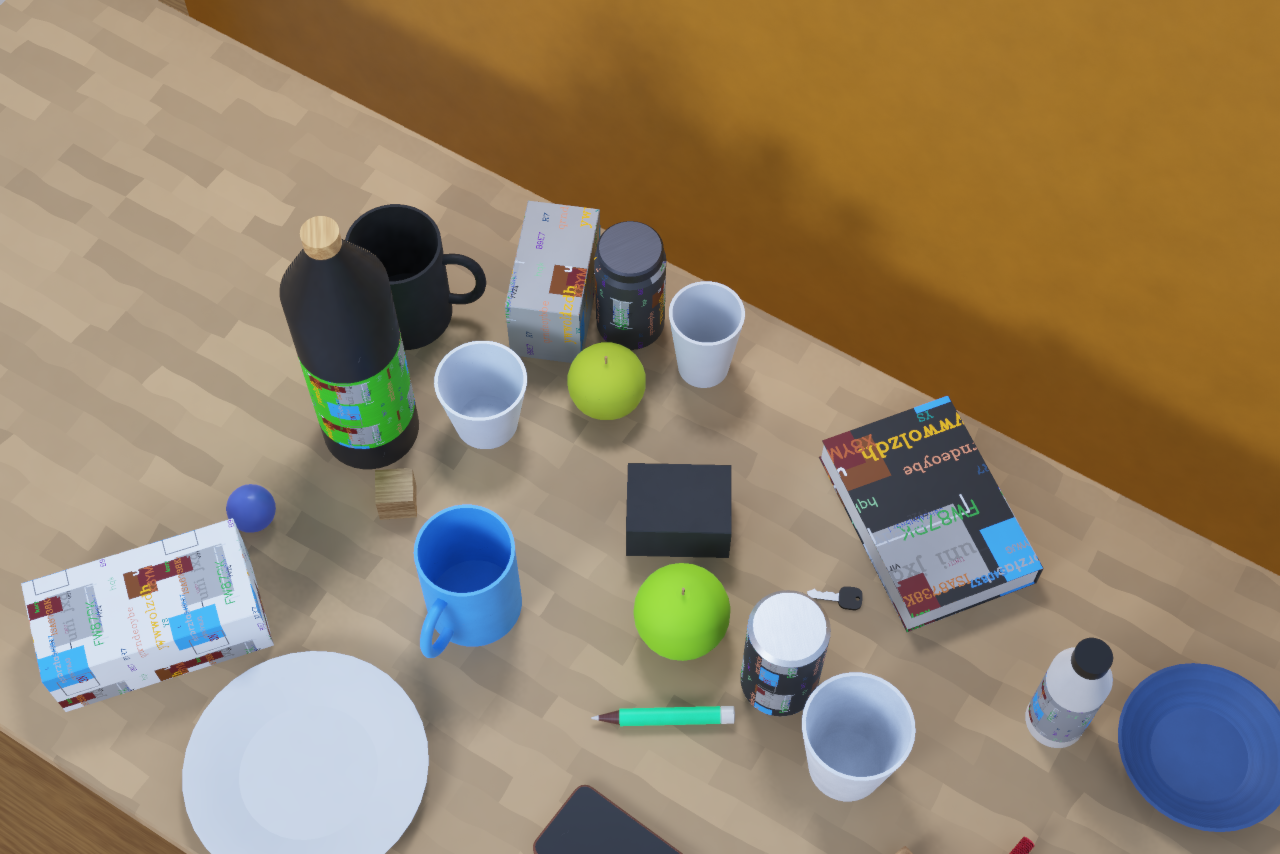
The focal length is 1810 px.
<question>Quick one: depth of the mug at (405,258)? Report lengths in feet.</question>
<answer>5.6</answer>
<question>Range to the point at (165,852)? Report lengths in feet.</question>
<answer>7.8</answer>
<question>What distance separates the cup at (705,323) from the camera? Report lengths in feet.</question>
<answer>5.5</answer>
<question>Camera distance of the block at (395,493)? Report lengths in feet.</question>
<answer>5.2</answer>
